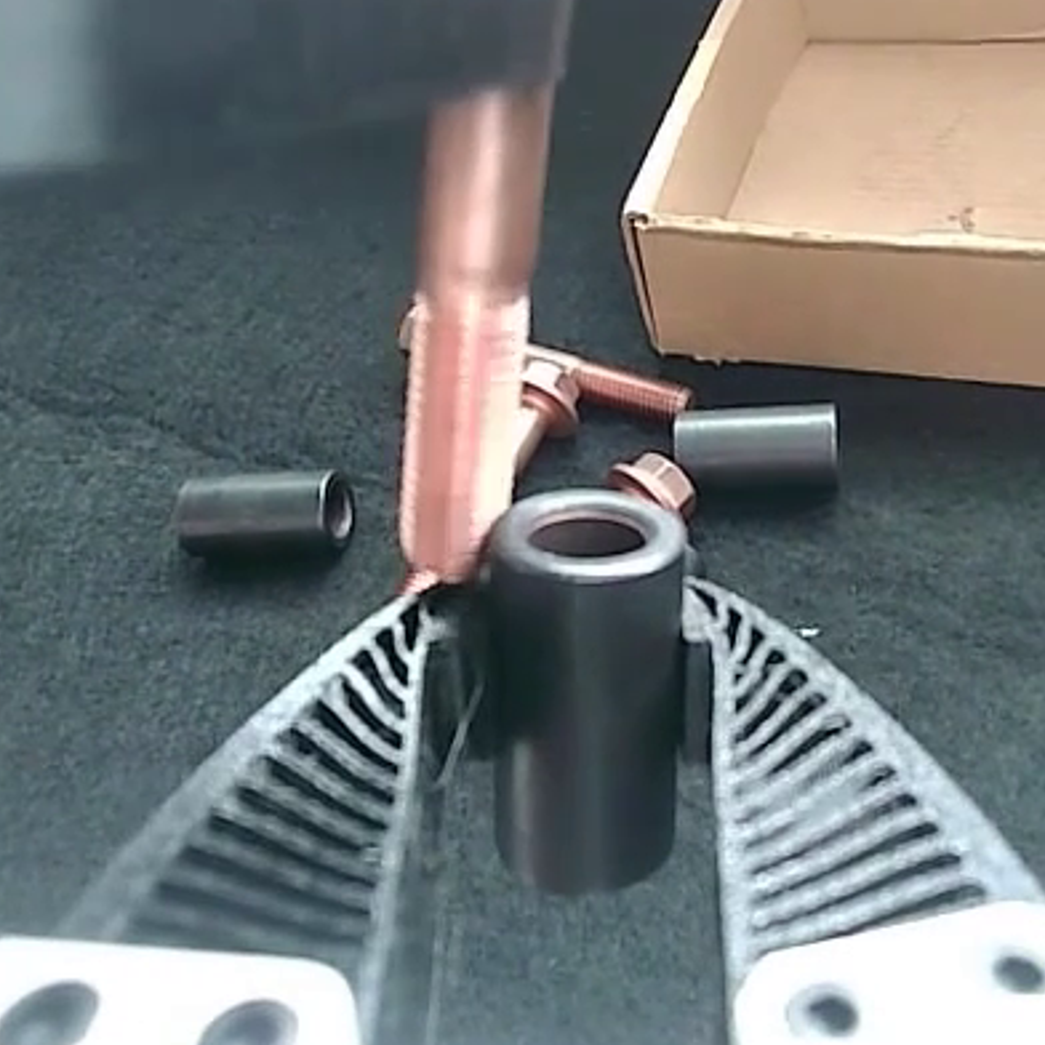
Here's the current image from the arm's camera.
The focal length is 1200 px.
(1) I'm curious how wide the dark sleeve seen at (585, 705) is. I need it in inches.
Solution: 0.7 inches
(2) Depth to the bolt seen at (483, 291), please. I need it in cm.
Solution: 11.1 centimetres
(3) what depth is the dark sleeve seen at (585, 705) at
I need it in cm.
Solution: 11.7 centimetres
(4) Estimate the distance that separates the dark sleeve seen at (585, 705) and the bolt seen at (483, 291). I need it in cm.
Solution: 4.1 centimetres
